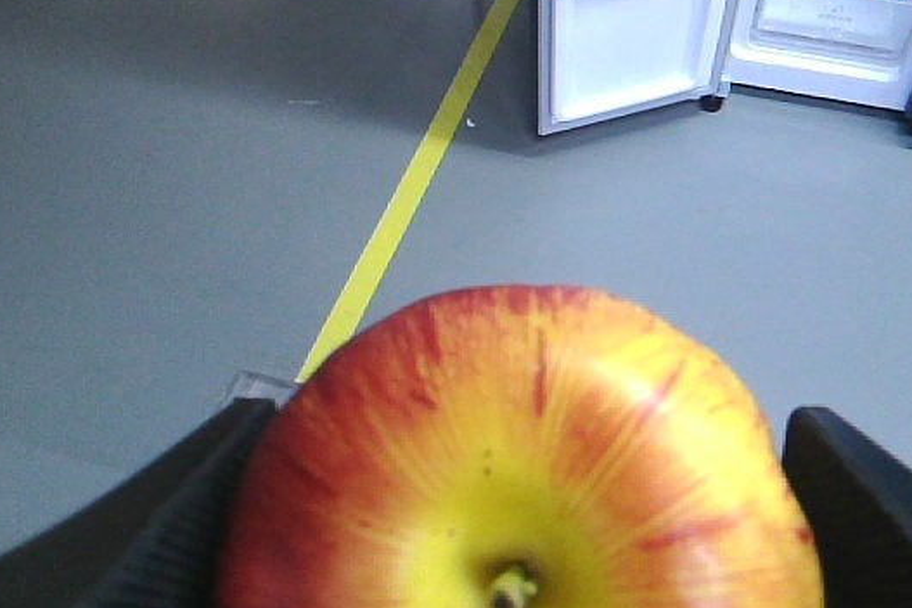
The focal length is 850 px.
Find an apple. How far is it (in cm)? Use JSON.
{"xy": [521, 491], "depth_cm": 9.4}
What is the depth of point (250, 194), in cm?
163.6
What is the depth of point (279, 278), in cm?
150.6
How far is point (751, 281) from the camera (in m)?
1.48
